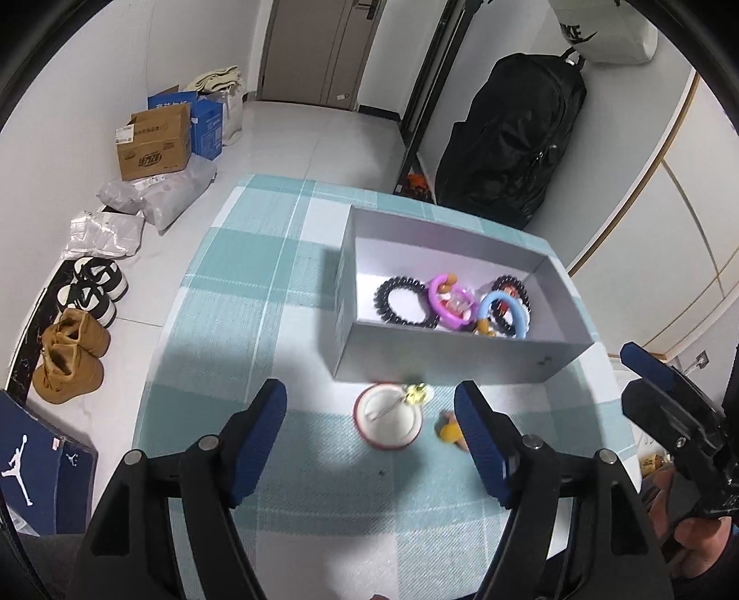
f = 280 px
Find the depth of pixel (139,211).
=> Close to 67.7cm.
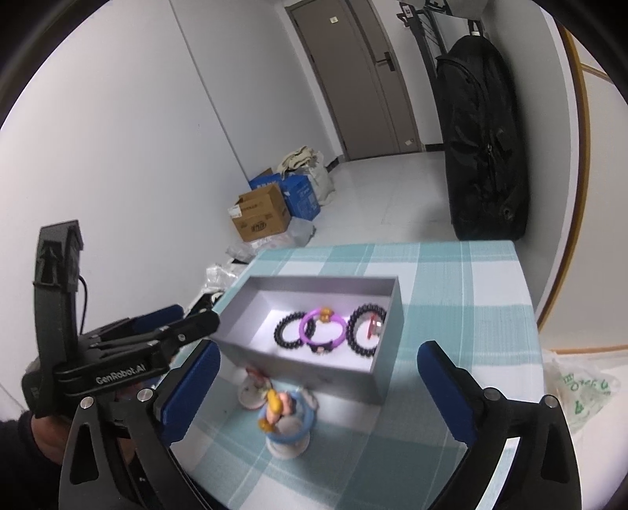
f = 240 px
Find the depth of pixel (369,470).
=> Close to 13.6cm.
